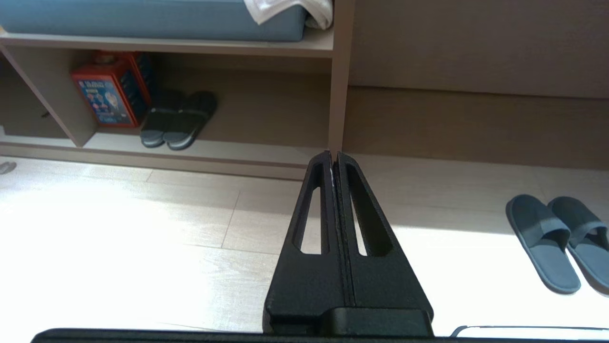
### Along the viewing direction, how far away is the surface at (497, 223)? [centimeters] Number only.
85.1

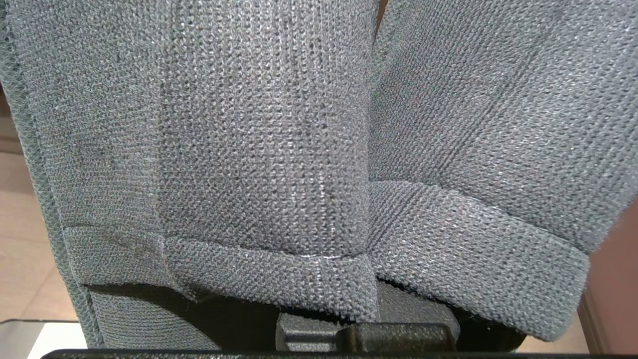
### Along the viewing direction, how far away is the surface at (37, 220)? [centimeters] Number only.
81.2

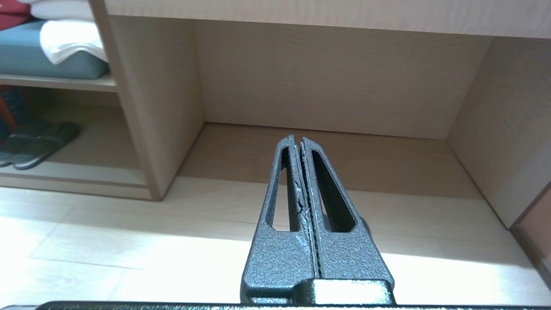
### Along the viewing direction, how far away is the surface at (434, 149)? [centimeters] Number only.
125.0

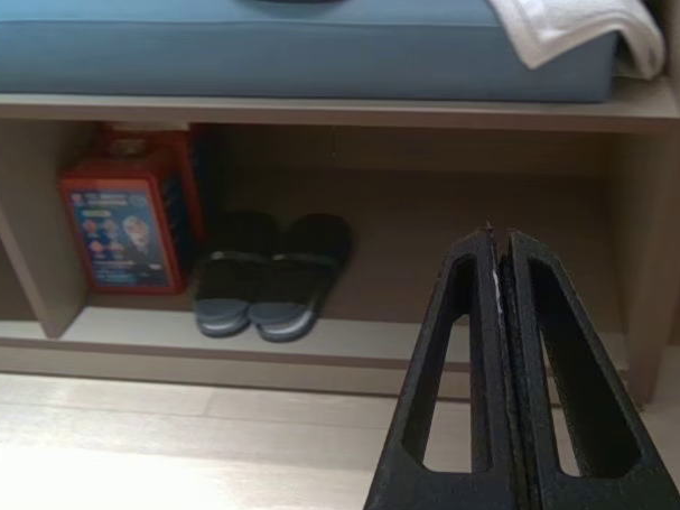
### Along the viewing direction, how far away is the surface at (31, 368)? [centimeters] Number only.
111.1

